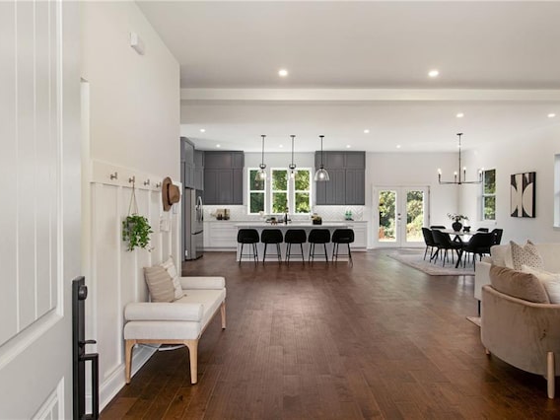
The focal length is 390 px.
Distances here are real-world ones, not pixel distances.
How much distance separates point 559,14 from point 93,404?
4563 mm

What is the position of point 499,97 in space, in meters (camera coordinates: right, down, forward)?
(3.26, -1.68, 5.80)

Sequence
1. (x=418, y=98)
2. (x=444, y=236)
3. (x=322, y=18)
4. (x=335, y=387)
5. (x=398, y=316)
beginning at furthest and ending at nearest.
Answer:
(x=444, y=236), (x=418, y=98), (x=398, y=316), (x=322, y=18), (x=335, y=387)

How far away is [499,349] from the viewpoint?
3109 millimetres

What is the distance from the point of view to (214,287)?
4.18 metres

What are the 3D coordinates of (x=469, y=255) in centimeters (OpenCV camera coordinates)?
(489, 118, 1007)

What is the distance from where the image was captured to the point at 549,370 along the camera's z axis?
2.72 meters

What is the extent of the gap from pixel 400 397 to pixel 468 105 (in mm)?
5210

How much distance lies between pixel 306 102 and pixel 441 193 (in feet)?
26.2

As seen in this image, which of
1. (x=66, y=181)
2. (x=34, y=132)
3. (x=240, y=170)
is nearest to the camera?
(x=34, y=132)

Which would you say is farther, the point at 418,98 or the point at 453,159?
the point at 453,159

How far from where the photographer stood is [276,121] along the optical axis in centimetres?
783

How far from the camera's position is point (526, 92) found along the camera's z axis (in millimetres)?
5809

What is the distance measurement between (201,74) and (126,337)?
3531mm

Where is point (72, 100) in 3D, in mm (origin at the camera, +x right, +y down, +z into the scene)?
(-544, -288, 1037)

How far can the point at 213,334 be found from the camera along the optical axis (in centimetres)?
406

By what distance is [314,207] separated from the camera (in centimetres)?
1196

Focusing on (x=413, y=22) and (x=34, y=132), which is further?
(x=413, y=22)

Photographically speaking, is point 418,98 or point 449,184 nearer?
point 418,98

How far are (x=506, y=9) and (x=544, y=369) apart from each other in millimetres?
3003

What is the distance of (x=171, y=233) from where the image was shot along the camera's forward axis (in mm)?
4312

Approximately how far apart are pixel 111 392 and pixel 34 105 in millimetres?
2567

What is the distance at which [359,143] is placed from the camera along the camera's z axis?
10.5 metres
